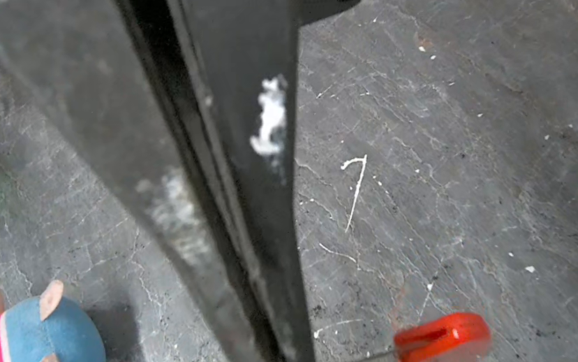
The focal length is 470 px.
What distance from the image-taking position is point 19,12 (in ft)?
0.205

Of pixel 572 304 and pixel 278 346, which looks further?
pixel 572 304

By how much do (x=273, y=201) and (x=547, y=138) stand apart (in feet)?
1.327

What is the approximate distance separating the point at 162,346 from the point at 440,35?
1.214 ft

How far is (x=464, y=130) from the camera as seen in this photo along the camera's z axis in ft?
1.372

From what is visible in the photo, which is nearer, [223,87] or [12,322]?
[223,87]

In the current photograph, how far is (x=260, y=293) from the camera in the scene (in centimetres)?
8.0

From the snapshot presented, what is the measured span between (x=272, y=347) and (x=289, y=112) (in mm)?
40

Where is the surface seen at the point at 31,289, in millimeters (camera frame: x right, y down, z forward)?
(-215, 84, 401)

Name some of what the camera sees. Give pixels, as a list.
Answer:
- red segment (434, 356)

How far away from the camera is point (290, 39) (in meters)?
0.068

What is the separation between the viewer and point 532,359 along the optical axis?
0.337 m

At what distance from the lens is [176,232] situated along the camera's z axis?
0.073 m

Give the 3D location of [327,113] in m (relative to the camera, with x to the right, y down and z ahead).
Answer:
(0.036, -0.060, 0.442)

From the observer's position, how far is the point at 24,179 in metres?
0.448

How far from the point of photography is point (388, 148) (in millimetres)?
419

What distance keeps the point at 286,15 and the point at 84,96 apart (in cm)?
3.1

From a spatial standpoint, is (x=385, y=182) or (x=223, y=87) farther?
(x=385, y=182)
